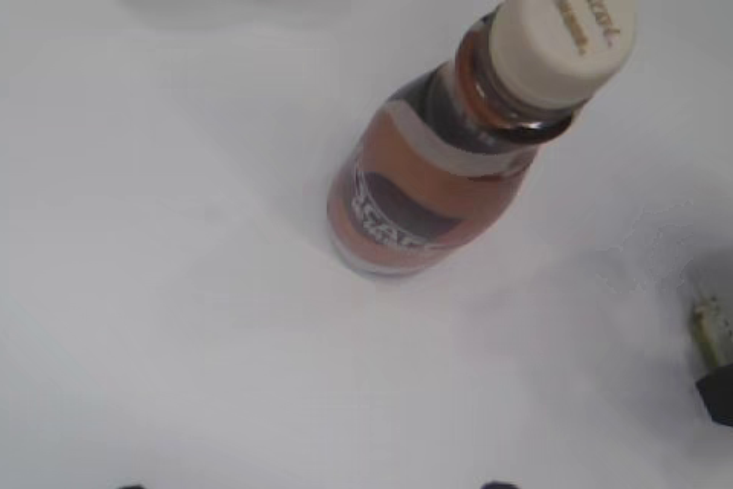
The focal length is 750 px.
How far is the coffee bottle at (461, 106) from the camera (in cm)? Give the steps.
Actual size ~ 4.2 cm
Endpoints: (422, 74), (531, 164)
Size in pixels = sqrt((531 - 422)**2 + (164 - 74)**2) = 141 px
Depth = focal length * actual size / size in pixels = 750 * 4.2 / 141 = 22.3 cm
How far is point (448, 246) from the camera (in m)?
0.268
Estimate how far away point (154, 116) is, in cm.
31.6
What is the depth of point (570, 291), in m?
0.341
